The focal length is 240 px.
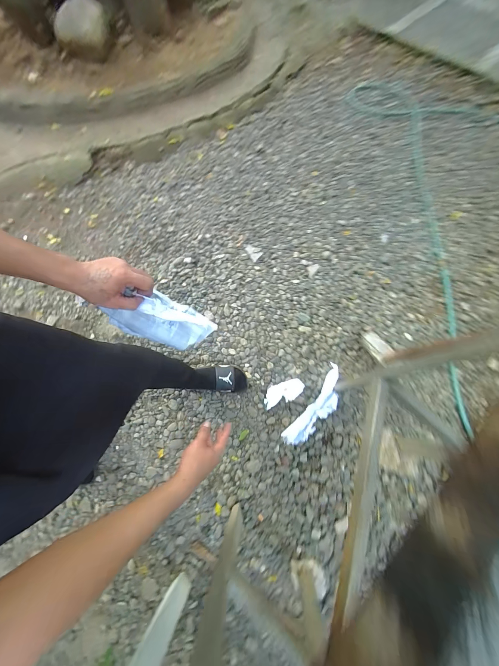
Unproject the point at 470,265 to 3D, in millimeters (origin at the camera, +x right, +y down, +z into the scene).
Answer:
(1089, -335, 1171)

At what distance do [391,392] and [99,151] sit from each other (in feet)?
6.54

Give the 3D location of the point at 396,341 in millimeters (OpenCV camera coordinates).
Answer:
(644, 35, 1039)

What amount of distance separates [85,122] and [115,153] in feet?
1.02

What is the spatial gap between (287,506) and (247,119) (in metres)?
2.14

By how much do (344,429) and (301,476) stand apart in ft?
0.80

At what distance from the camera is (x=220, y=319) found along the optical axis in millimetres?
1108

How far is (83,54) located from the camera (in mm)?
1387

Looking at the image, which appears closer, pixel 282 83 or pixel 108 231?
pixel 108 231

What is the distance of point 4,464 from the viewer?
41.5 cm

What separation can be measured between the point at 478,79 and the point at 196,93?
1857mm

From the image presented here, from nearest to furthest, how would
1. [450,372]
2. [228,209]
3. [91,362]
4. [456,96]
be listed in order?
1. [91,362]
2. [450,372]
3. [228,209]
4. [456,96]

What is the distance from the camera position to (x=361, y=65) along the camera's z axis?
5.771 feet

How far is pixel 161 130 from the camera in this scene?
1512 millimetres

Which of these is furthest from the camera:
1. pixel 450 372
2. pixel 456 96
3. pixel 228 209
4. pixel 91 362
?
pixel 456 96

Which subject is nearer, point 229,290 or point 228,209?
point 229,290

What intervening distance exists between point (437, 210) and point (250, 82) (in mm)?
1518

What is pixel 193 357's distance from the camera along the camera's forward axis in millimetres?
1052

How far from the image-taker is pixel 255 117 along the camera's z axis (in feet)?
5.10

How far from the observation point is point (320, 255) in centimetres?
120.9

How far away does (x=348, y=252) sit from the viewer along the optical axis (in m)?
1.21

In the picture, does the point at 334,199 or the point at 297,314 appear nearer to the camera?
the point at 297,314

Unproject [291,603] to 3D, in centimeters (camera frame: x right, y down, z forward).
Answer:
(14.0, 89.3, 78.3)
